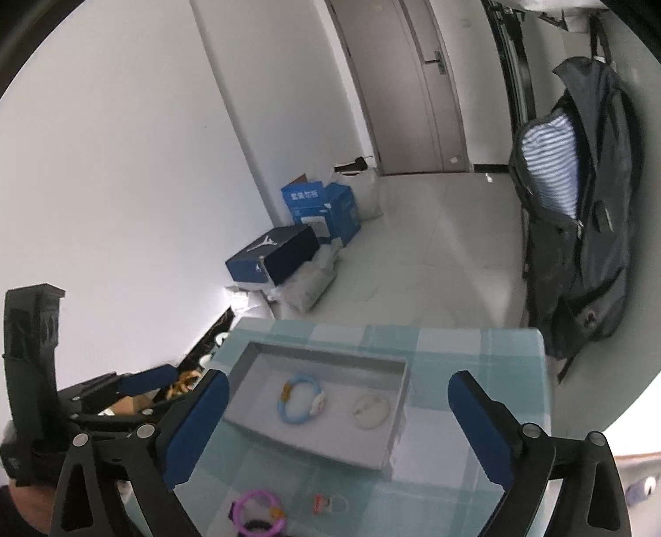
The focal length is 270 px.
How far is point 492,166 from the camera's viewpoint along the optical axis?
183.9cm

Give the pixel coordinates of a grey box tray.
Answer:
(392, 447)

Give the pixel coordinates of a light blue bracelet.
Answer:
(299,398)

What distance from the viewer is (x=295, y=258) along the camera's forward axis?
1.113 metres

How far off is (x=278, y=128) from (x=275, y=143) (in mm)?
103

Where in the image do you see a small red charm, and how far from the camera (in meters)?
[326,504], 0.171 meters

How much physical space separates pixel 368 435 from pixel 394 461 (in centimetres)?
3.9

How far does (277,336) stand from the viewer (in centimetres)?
37.4

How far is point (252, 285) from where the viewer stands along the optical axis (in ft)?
3.584

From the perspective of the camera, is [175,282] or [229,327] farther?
[229,327]

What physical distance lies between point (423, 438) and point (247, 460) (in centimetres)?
18.4

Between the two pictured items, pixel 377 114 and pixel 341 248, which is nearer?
pixel 341 248

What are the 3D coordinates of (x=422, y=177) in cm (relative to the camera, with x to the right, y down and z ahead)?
(76.1, -77.9, 210.0)

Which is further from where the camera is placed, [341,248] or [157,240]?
[341,248]

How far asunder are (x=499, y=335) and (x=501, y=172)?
217.3cm

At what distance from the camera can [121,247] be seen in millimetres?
743

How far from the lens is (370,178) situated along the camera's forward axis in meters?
1.501

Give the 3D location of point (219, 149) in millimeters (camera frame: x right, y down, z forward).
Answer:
(-494, -540, 1057)

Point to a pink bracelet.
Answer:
[259, 513]

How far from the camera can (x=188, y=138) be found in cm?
91.9

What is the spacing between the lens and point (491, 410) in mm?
69

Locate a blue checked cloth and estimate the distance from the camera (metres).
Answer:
[478,354], 0.250 metres
